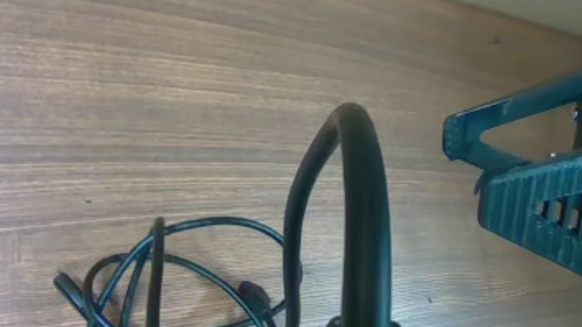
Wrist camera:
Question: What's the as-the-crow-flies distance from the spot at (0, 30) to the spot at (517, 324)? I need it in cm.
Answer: roughly 55 centimetres

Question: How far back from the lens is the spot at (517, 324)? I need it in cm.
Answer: About 56 centimetres.

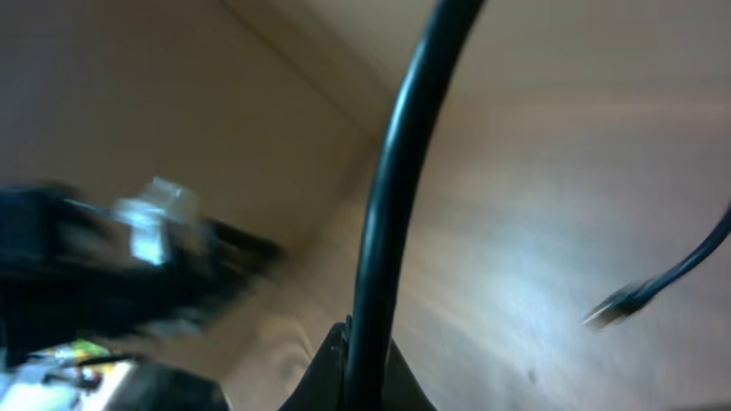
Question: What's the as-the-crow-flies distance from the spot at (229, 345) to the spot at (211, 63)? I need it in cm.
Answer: roughly 59 centimetres

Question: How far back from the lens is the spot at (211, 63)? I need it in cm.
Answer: About 69 centimetres.

